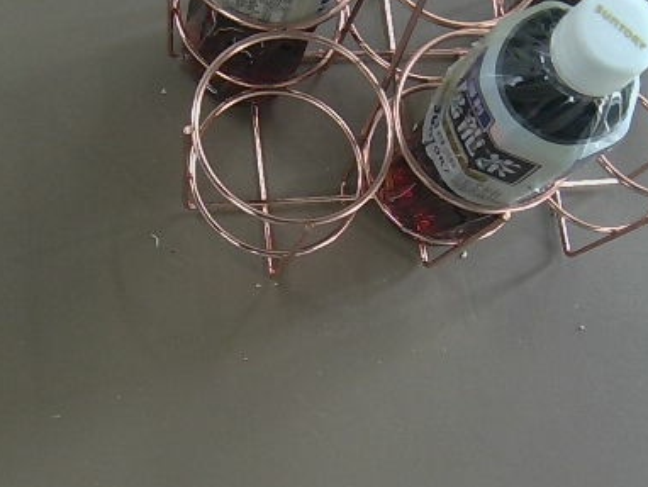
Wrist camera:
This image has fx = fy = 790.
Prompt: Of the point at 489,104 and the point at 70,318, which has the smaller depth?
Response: the point at 489,104

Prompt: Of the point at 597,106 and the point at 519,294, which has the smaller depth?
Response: the point at 597,106

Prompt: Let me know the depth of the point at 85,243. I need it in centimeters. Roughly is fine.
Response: 42 cm

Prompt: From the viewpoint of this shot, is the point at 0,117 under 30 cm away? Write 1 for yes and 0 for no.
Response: 0

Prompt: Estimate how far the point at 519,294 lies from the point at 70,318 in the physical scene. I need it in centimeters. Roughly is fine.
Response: 25 cm

